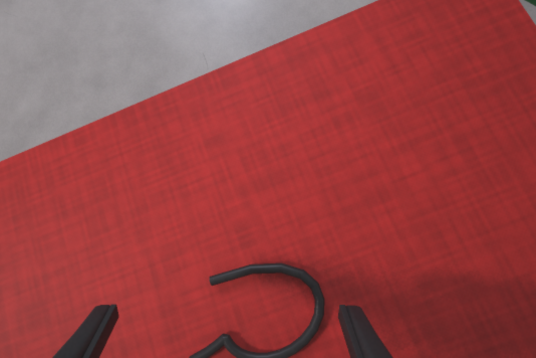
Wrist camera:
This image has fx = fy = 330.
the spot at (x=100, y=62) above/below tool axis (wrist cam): 0.09 metres up
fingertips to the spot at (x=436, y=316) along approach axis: 0.02 metres
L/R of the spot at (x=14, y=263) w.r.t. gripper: left
